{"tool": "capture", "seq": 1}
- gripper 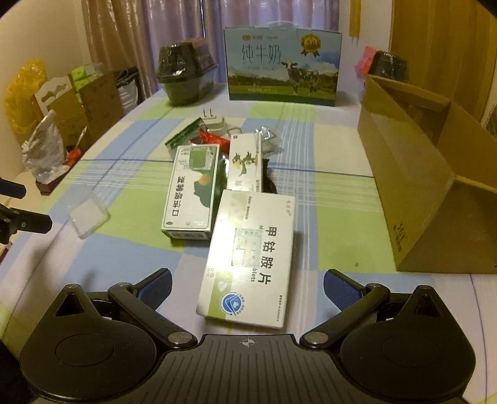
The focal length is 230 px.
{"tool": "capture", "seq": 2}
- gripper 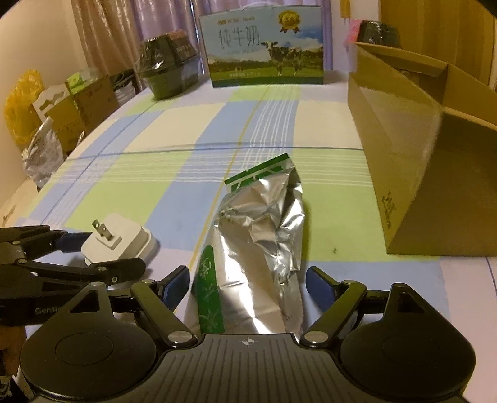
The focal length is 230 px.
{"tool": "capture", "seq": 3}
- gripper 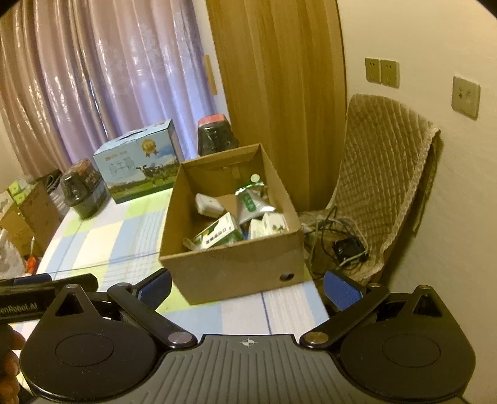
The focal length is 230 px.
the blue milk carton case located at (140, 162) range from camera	26.1 in
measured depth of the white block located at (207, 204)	21.5 in
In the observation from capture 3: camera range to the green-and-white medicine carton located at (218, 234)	17.0 in
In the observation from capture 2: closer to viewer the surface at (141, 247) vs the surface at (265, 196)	the surface at (265, 196)
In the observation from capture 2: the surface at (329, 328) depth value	2.4 in
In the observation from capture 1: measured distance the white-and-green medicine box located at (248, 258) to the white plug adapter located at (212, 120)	12.5 in
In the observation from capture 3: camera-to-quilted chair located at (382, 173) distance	26.3 in
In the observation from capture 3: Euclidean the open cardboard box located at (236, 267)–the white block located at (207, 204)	9.6 in
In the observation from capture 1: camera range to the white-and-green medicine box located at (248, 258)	7.6 in
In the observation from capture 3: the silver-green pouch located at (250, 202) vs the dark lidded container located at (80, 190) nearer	the silver-green pouch
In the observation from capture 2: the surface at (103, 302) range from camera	2.6 in
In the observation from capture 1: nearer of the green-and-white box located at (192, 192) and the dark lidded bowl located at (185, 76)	the green-and-white box
